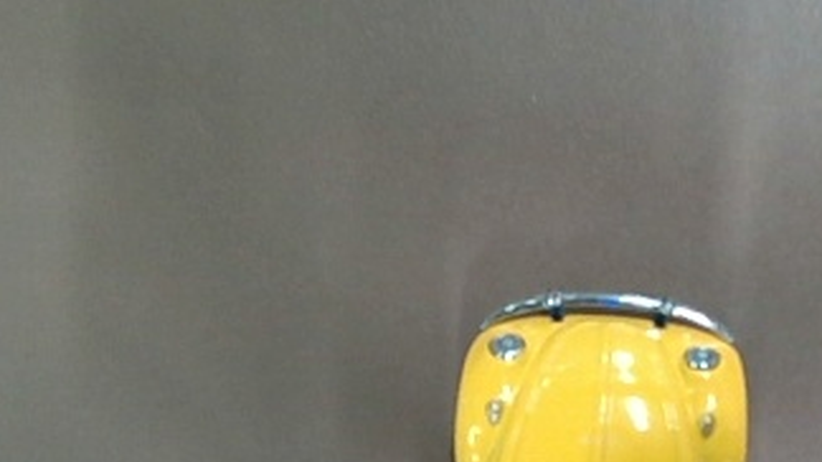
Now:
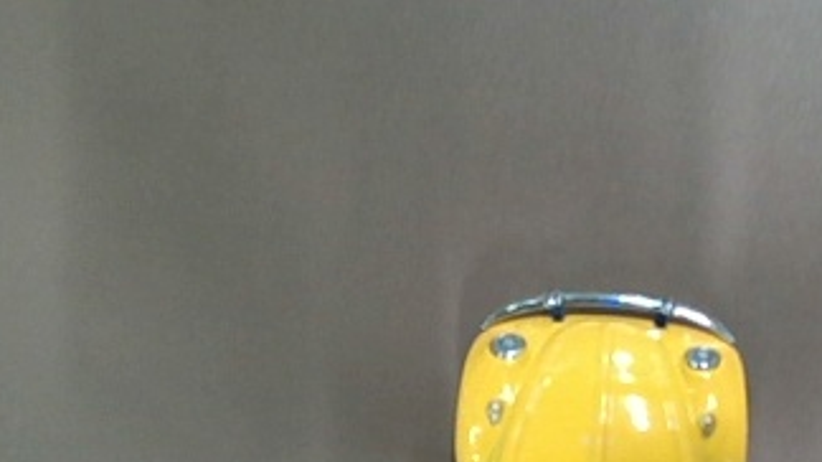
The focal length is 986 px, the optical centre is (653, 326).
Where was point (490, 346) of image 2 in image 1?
moved
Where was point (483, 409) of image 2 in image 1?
moved
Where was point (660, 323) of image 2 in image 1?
moved
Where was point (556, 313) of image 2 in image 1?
moved
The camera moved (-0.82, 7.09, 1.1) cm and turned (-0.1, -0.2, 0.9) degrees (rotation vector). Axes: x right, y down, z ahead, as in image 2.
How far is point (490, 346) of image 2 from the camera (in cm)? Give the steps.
Same point in image 1: it moved, so can't triangulate
Estimated depth: about 15.6 cm
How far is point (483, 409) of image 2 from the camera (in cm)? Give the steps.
Same point in image 1: it moved, so can't triangulate
Estimated depth: about 15.5 cm
